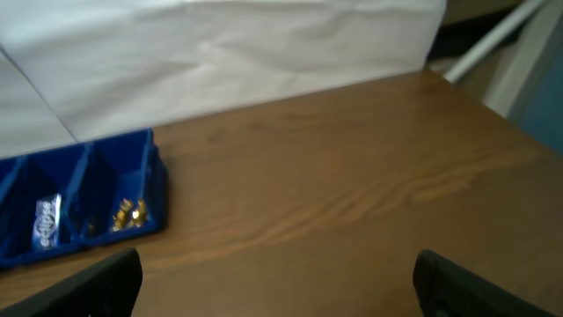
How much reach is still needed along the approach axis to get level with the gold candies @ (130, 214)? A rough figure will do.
27 cm
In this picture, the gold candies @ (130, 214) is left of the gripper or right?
left
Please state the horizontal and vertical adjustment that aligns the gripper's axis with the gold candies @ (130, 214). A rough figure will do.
left by 23 cm; down by 21 cm
